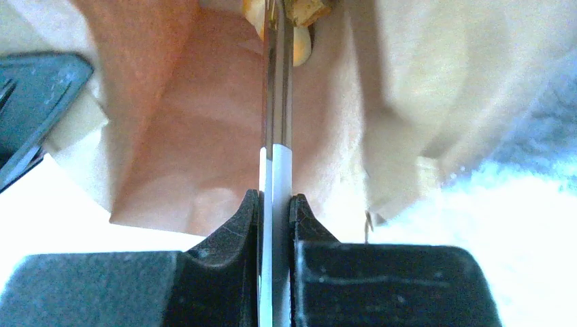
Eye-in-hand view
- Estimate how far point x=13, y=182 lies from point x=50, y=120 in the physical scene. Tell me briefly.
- Around 4.7 cm, point to point.
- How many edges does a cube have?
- A cube has twelve edges.
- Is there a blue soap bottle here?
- No, there isn't one.
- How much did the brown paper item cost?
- The photo can't show what the brown paper item cost.
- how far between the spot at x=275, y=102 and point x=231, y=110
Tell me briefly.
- Roughly 14.4 cm.
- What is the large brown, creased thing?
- It looks like an open brown paper bag.
